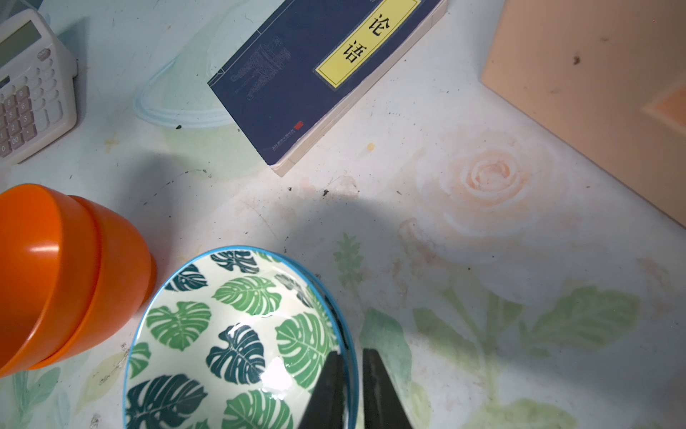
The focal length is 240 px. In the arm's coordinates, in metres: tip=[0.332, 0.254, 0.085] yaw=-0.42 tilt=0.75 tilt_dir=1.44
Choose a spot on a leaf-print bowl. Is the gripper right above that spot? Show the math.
Leaf-print bowl: pixel (241, 328)
Where the gripper would land: (374, 330)
Gap right in the image ≈ -0.082 m
Gap up in the image ≈ 0.000 m
Image right, in the arm's axes = (cos(yaw), sin(yaw)) = (cos(-0.42), sin(-0.42)) = (0.913, -0.408)
Image up, in the arm's axes = (-sin(yaw), cos(yaw)) = (0.408, 0.913)
Move = gap right × image right + gap up × image up = -0.082 × (0.913, -0.408) + 0.000 × (0.408, 0.913) = (-0.075, 0.033) m
Target = tip + move = (0.332, 0.254) + (-0.075, 0.033) = (0.257, 0.287) m
Distance to move = √((-0.075)² + 0.033²) = 0.082 m
Lined up (within 0.02 m)? 0.082 ≥ 0.02, so no
